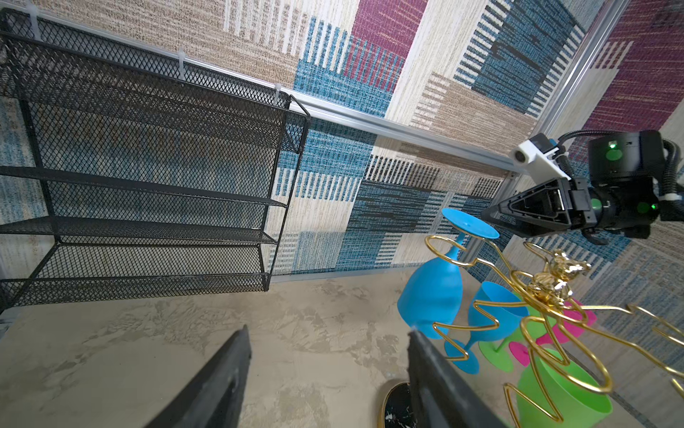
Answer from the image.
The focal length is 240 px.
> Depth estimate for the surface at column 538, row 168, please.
38.0 cm.
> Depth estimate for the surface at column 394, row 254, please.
77.4 cm.
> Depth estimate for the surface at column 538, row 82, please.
65.6 cm.
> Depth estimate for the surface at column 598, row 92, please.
64.3 cm.
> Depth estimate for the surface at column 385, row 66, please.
47.6 cm.
